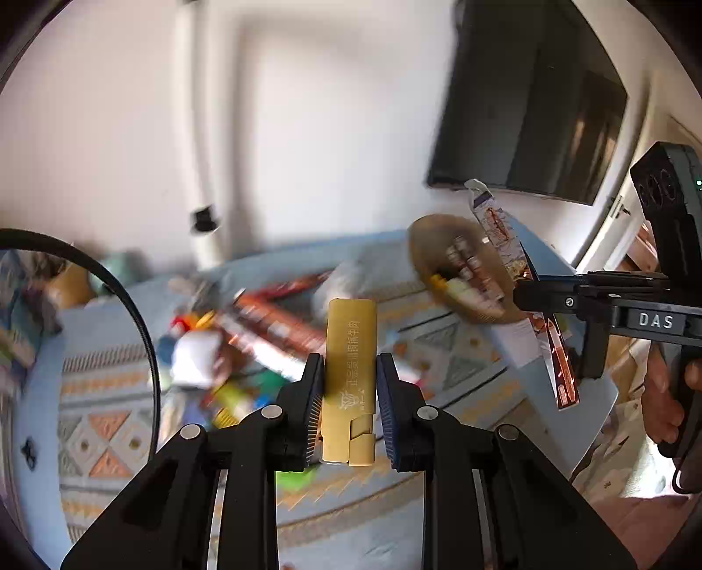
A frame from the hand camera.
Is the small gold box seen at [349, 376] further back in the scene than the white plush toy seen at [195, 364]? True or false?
false
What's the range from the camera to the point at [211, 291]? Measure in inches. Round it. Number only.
14
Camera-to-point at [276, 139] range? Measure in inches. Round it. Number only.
12
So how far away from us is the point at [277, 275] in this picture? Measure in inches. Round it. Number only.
16
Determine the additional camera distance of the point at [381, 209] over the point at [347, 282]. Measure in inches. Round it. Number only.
5
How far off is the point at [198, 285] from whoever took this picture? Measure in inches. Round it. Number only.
14
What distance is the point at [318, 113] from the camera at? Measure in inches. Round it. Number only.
12
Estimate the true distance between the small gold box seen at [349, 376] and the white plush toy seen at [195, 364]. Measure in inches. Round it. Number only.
9
